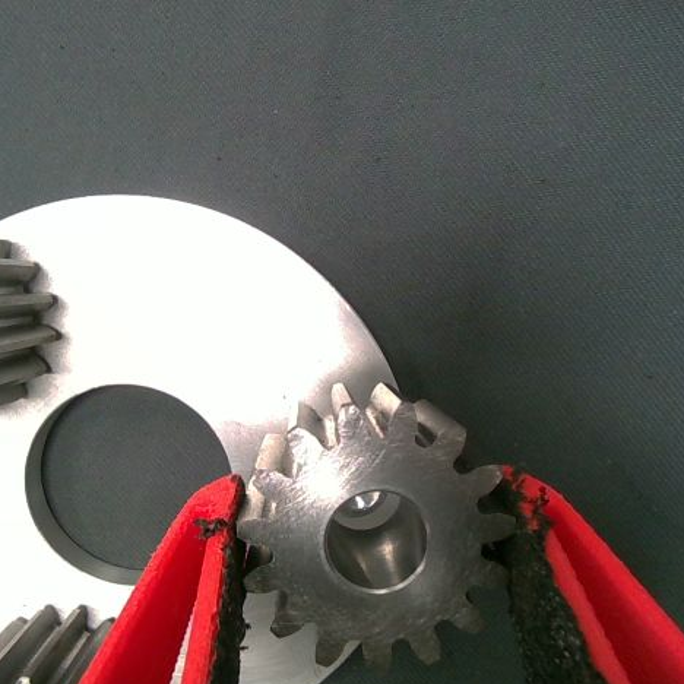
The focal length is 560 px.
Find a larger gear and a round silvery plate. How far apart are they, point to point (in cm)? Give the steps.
Larger gear: at (301, 497), depth ~ 8.1 cm
Round silvery plate: at (214, 322), depth ~ 13.2 cm
Difference across the image ~ 3.5 cm
Depth difference = 13.2 - 8.1 = 5.1 cm
Total distance = sqrt(difference across the image**2 + depth difference**2) = sqrt(3.5**2 + 5.1**2) = 6.2 cm
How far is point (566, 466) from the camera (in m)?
0.144
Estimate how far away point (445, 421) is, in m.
0.085
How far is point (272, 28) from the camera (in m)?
0.131
